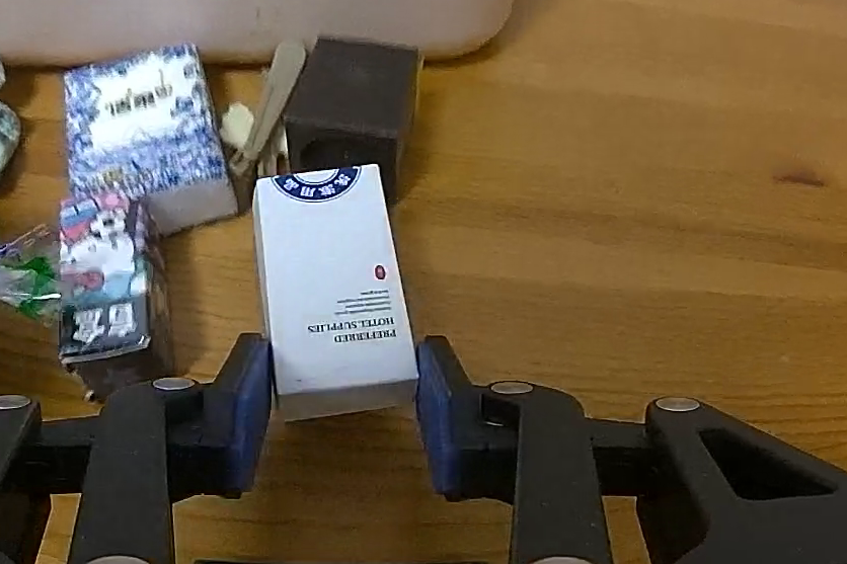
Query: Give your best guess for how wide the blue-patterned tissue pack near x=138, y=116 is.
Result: approximately 46 mm
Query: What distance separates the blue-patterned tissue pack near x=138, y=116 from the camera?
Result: approximately 226 mm
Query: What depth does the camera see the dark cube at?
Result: approximately 214 mm
